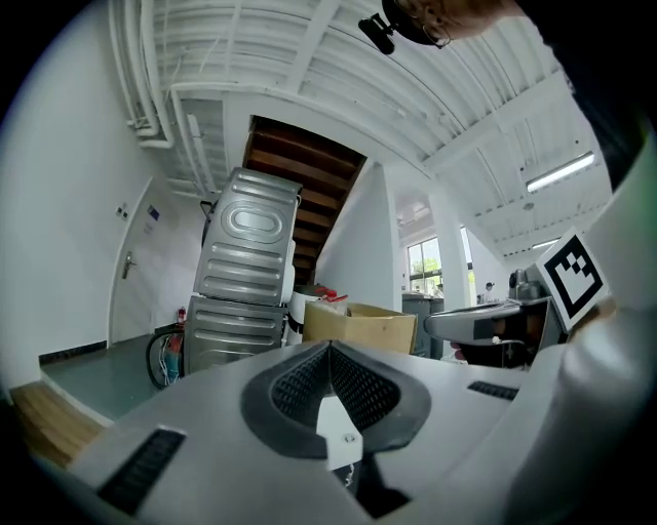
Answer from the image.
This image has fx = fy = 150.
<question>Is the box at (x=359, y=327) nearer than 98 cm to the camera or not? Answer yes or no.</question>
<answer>yes</answer>
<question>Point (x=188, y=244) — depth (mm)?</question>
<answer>2310 mm</answer>
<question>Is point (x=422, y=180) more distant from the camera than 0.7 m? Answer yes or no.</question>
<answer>yes</answer>
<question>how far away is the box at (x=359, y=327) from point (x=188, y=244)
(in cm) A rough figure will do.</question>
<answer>329 cm</answer>
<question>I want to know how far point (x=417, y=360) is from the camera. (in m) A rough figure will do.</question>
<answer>0.06 m</answer>
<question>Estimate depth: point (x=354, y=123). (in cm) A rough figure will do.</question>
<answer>108 cm</answer>
